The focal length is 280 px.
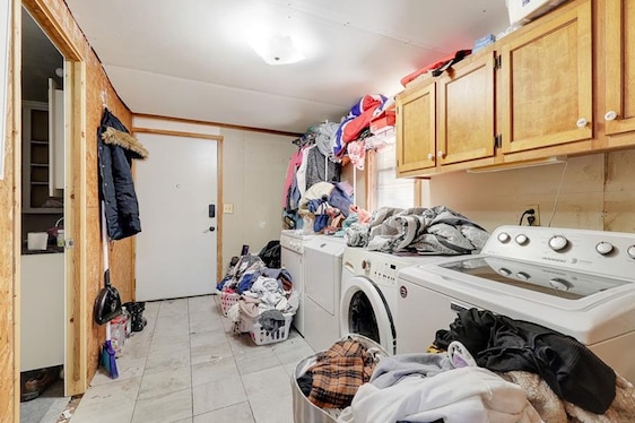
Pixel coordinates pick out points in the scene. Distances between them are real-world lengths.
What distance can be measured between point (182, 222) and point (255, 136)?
4.75ft

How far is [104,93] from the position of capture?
2.37 m

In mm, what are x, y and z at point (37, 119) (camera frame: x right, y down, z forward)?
(-2630, -873, 2821)

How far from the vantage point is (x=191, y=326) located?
281 centimetres

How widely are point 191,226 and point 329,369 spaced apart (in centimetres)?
307

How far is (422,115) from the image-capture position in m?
1.81

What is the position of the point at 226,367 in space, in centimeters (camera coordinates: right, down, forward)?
(-65, 112, 210)

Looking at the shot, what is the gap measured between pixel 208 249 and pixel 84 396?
200 centimetres

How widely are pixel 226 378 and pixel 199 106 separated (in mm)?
2583

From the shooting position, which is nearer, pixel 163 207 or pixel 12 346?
pixel 12 346

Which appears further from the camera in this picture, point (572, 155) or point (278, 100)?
point (278, 100)

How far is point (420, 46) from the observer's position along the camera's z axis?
71.8 inches

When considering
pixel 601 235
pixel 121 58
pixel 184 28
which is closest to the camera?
pixel 601 235

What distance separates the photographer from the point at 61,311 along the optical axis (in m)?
1.83

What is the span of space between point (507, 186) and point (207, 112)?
303cm

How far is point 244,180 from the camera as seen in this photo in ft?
12.7

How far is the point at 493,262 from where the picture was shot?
1.25 meters

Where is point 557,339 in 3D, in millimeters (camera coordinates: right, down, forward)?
(507, 270, 575)

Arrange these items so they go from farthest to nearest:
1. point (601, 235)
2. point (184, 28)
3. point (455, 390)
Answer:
point (184, 28), point (601, 235), point (455, 390)

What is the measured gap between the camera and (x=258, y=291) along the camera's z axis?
2.55m

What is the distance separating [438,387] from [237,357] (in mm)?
2038

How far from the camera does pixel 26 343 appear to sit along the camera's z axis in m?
1.77

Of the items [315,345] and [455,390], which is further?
[315,345]
